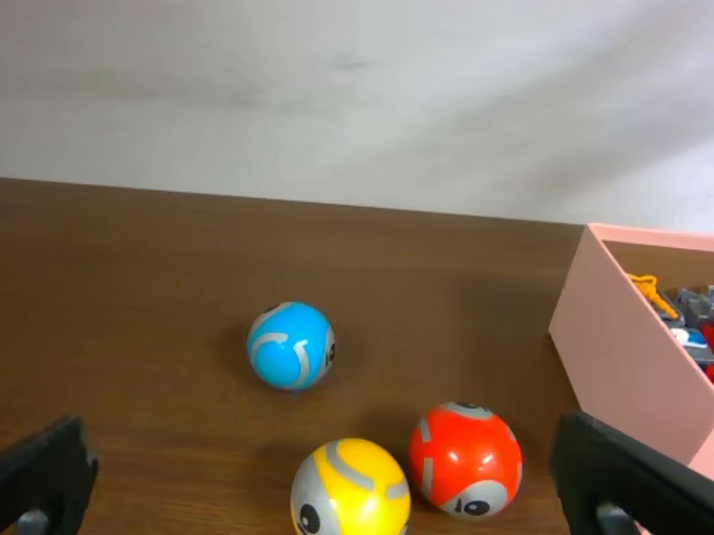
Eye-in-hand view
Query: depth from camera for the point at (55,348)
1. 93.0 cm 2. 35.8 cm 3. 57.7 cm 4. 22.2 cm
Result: 2
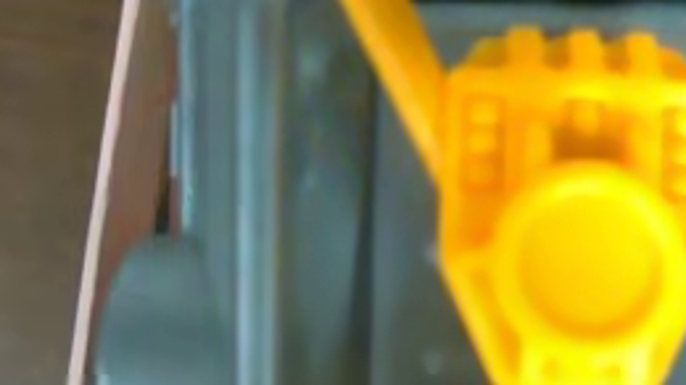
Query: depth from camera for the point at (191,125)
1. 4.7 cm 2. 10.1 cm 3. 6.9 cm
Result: 3
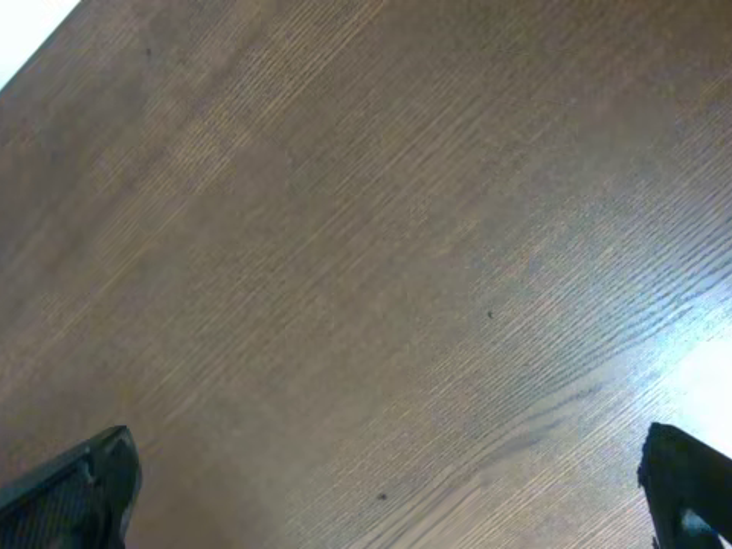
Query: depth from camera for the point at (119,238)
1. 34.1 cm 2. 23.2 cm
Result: 1
